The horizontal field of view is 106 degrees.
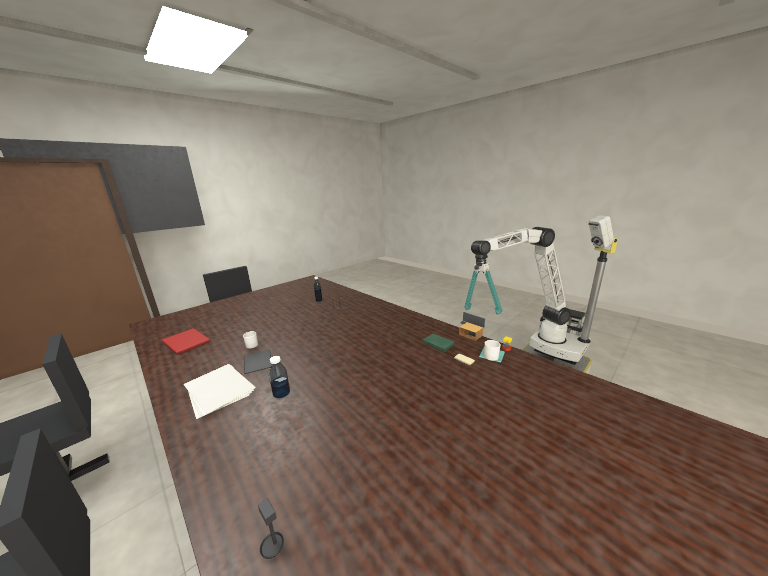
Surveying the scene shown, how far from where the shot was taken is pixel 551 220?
14.989ft

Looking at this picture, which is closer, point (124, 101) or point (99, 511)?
point (99, 511)

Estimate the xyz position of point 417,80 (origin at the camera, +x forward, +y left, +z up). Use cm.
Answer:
(389.7, -45.4, 281.1)

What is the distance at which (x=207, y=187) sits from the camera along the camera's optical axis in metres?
4.524

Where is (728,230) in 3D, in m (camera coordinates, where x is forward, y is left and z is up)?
(3.298, -3.950, 0.659)

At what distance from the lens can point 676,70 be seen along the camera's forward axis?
3264 millimetres

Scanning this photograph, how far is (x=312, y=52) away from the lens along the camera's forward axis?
2.958 metres

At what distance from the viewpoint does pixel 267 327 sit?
229.8 cm

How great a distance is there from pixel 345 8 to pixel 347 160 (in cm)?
399.8

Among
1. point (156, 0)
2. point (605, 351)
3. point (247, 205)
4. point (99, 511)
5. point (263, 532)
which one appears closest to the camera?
point (263, 532)

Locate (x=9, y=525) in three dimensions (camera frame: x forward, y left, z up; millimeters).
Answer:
(785, 1022, -648)

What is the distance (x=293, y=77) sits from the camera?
361.3 cm

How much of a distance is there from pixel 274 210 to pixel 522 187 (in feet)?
14.300

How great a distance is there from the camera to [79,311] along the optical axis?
336.3 centimetres

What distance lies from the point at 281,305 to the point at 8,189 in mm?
2953

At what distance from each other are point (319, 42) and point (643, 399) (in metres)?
3.717

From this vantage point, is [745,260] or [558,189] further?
[558,189]

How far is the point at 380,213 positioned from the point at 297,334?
5.488 metres

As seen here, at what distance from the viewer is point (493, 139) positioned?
4876 mm

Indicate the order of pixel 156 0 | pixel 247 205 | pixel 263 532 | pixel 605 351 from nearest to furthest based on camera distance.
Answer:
pixel 263 532 → pixel 156 0 → pixel 605 351 → pixel 247 205

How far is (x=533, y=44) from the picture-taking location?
2.979 metres

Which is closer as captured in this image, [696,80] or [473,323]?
[473,323]

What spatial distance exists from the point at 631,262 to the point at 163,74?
21.040ft
